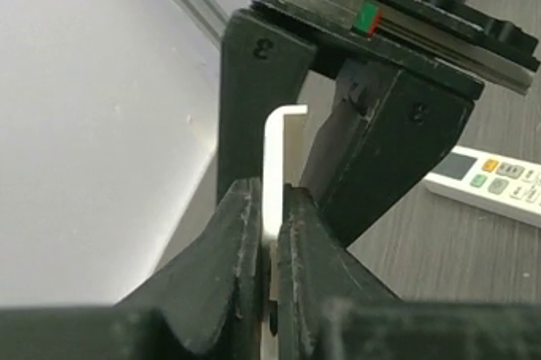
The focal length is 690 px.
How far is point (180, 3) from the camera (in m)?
0.886
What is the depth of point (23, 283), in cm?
63.6
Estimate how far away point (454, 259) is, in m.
0.464
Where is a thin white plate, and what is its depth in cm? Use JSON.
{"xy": [273, 172], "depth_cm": 13.3}
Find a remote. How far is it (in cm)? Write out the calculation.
Location: (522, 191)
Edge pixels: (512, 220), (531, 163)
Size in pixels = sqrt((531 - 512)^2 + (220 - 163)^2) = 60 px
Actual size: about 3.9 cm
Distance = focal length * actual size / size in pixels = 690 * 3.9 / 60 = 44.9 cm
